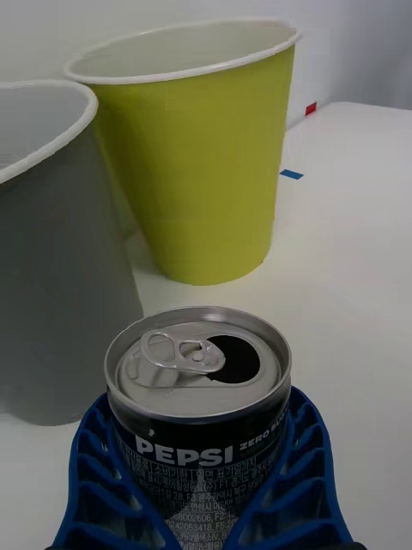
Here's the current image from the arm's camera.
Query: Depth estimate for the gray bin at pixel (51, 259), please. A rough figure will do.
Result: It's 7 inches away.
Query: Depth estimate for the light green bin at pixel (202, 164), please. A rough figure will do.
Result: It's 11 inches away.
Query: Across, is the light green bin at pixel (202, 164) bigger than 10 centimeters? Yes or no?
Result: Yes.
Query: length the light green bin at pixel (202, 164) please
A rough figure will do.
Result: Roughly 10 inches.
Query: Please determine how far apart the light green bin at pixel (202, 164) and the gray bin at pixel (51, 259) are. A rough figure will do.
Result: I get 6 inches.
